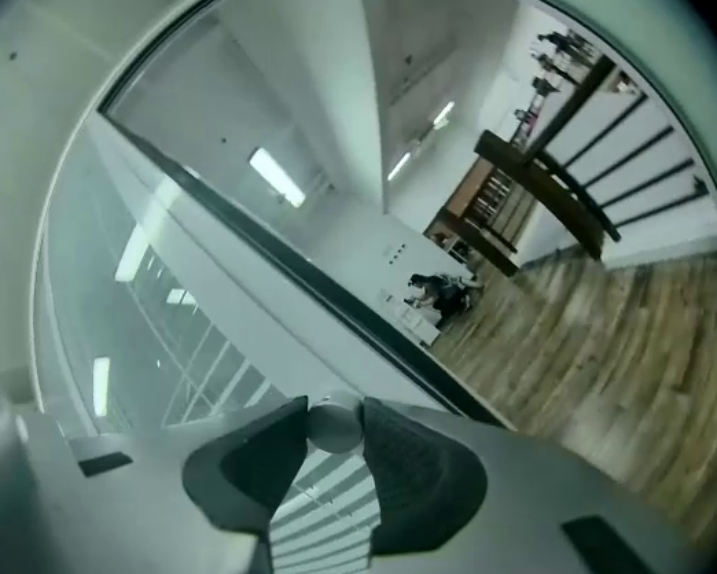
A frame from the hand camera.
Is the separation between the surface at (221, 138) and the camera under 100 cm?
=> no
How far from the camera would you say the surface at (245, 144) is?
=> 255.5 cm
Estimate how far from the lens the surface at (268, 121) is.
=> 231.9 cm
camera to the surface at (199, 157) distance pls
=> 205.3 cm
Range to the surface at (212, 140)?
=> 205.3 cm
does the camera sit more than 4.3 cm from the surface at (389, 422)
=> yes
